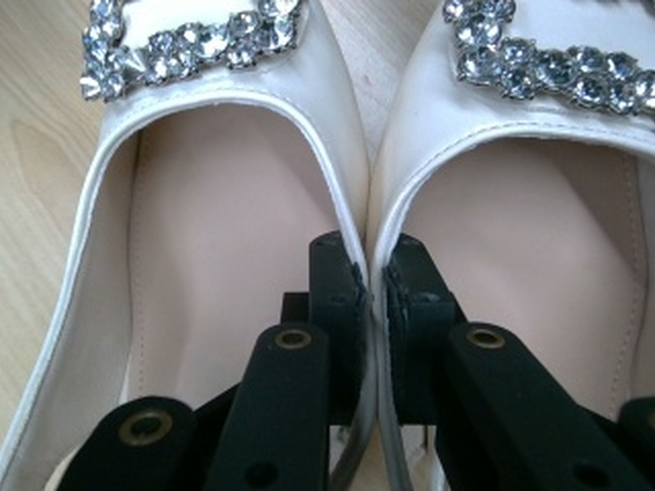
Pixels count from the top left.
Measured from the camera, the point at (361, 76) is 18 cm away.
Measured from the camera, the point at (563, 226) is 16 cm away.
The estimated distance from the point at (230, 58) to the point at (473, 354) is 8 cm.
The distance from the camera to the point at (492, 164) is 16 cm.
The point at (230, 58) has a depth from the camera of 9 cm.
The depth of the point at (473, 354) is 7 cm.
